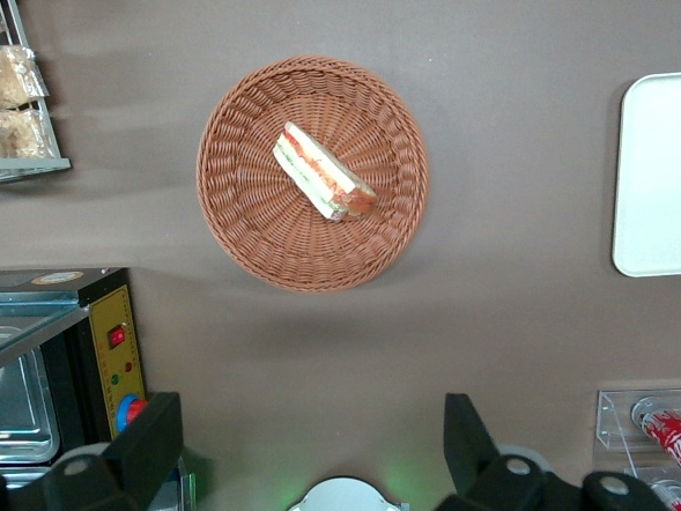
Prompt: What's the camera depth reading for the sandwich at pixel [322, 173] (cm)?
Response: 52.0

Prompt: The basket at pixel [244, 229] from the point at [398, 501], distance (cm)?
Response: 51.0

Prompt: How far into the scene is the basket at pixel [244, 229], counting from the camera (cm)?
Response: 62.2

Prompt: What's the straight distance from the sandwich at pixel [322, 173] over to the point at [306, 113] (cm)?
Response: 11.9

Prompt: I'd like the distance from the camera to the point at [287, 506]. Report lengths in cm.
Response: 74.6

